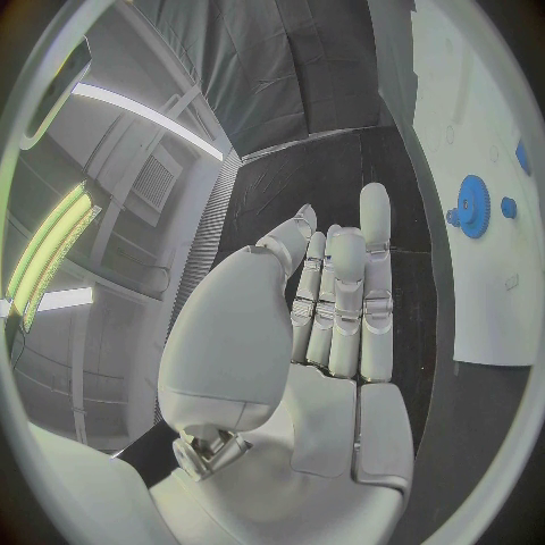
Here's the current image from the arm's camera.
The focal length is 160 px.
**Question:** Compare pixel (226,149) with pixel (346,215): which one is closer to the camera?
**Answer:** pixel (346,215)

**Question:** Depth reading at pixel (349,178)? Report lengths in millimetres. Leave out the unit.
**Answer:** 825

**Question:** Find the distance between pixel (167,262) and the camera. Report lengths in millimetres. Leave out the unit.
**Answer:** 1306

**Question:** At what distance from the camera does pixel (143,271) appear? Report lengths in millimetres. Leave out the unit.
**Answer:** 1242

